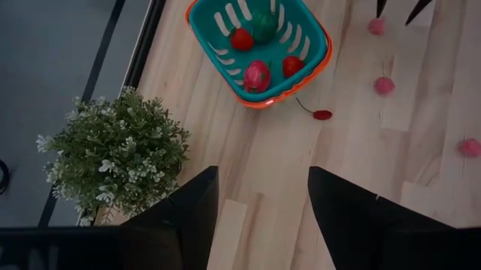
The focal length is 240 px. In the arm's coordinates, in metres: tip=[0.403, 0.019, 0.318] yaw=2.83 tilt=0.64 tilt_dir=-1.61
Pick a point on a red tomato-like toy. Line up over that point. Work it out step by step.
Red tomato-like toy: at (293, 64)
Where the gripper would land: (286, 197)
Offset right in the picture ≈ 0.023 m
Offset up in the picture ≈ 0.223 m
Picture right, in the arm's axes = (cos(yaw), sin(yaw)) = (cos(2.83), sin(2.83)) = (-0.952, 0.307)
Picture up, in the arm's axes = (-sin(yaw), cos(yaw)) = (-0.307, -0.952)
Move = offset right × picture right + offset up × picture up = 0.023 × (-0.952, 0.307) + 0.223 × (-0.307, -0.952) = (-0.090, -0.205) m
New position = tip + move = (0.403, 0.019) + (-0.090, -0.205) = (0.313, -0.186) m
Distance to move = √((-0.090)² + (-0.205)²) = 0.224 m
Lined up before the move (within 0.02 m)? 0.224 ≥ 0.02, so no
